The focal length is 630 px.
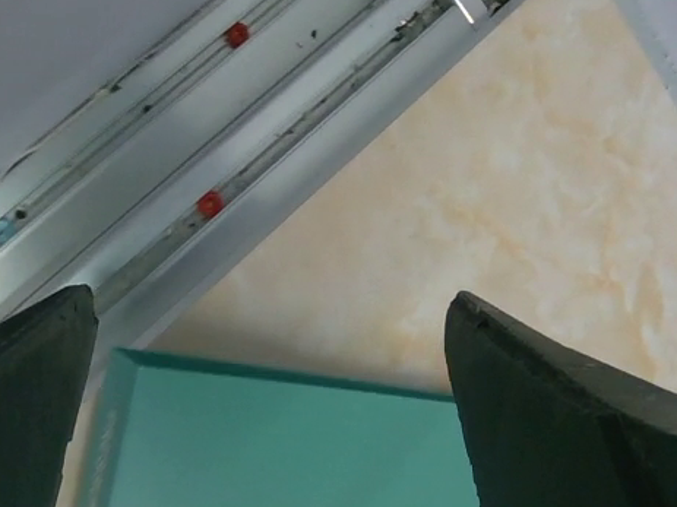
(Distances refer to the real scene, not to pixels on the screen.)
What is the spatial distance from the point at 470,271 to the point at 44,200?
0.15m

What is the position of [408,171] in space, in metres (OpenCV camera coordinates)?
(0.024, -0.029, 0.225)

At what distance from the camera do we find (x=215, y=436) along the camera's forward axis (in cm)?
20.7

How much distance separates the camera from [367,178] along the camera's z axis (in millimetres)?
220

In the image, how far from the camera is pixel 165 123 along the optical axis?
0.22 meters

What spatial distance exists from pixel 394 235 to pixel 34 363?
14.1 cm

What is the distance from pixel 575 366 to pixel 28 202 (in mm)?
183

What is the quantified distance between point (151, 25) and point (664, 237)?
0.717 ft

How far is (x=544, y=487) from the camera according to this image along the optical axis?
0.329 ft

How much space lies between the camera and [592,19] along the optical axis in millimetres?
248

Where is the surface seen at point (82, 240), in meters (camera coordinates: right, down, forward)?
(-0.090, -0.005, 0.213)

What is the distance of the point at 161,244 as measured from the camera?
0.698 ft

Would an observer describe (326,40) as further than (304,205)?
Yes

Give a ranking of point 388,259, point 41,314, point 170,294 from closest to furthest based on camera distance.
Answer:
1. point 41,314
2. point 170,294
3. point 388,259

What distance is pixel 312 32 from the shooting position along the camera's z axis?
0.779ft

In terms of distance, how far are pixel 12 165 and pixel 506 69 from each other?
179mm

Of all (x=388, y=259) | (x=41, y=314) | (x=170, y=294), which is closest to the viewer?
(x=41, y=314)

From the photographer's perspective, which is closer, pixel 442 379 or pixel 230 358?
pixel 230 358

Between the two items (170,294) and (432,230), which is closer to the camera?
(170,294)

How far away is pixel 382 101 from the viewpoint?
22.6 centimetres

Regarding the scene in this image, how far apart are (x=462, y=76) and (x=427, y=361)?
10.3 centimetres

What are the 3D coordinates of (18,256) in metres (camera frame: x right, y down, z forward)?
(-0.111, 0.001, 0.208)

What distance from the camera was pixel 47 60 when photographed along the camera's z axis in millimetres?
199
